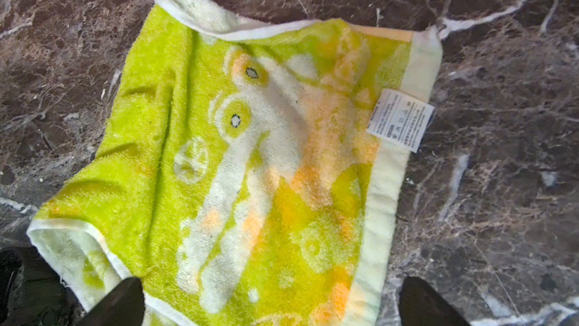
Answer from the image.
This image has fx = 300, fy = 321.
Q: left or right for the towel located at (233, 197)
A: left
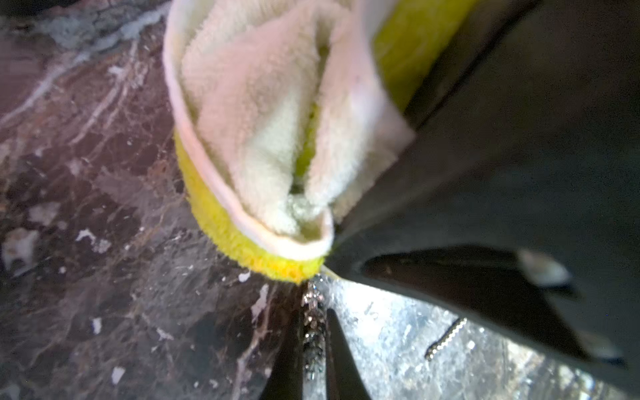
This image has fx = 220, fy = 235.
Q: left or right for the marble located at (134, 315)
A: left
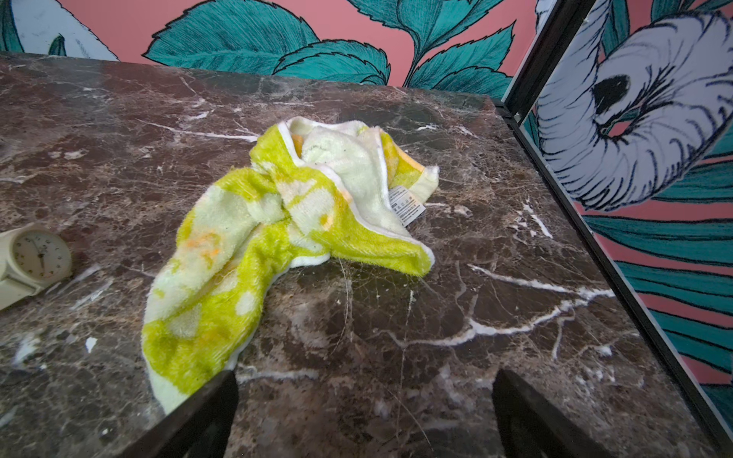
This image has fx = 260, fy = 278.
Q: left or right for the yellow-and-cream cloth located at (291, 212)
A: left
